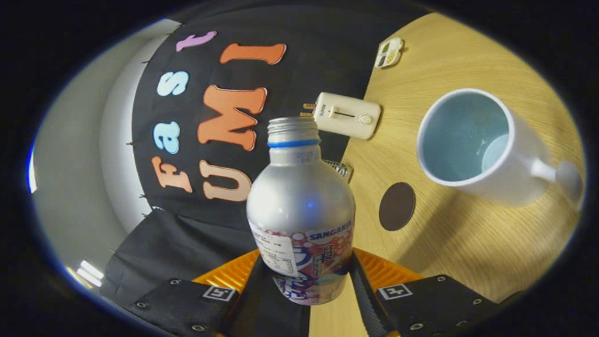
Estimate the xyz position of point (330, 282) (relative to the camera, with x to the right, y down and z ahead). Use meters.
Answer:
(0.020, 0.085, 0.103)

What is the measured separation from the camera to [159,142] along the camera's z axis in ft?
3.044

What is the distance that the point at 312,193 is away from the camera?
8.9 centimetres

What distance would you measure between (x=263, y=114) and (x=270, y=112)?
1.34 inches

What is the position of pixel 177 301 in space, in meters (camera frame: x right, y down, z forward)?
(-0.055, 0.065, 0.050)

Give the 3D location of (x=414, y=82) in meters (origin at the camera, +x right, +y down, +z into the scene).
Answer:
(0.214, -0.195, 0.279)

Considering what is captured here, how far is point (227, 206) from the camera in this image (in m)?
1.228

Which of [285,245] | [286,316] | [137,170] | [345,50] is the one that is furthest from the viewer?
[137,170]

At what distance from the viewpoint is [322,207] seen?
0.289ft

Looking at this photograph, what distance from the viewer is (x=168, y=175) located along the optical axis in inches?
42.83

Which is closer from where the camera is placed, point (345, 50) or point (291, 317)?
point (345, 50)

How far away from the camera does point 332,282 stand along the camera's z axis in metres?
0.105

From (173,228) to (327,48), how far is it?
1697 mm

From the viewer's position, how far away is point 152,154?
0.986m

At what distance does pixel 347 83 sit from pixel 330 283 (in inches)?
31.56

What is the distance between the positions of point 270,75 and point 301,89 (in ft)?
0.489

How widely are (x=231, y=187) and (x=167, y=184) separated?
531 mm

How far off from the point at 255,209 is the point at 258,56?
2.653 feet

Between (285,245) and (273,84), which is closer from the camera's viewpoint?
(285,245)

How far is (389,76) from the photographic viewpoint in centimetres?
38.8

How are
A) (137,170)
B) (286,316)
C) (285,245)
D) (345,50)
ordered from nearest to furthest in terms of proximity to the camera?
(285,245) < (345,50) < (286,316) < (137,170)

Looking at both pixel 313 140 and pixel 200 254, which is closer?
pixel 313 140

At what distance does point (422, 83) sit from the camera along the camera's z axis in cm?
25.0
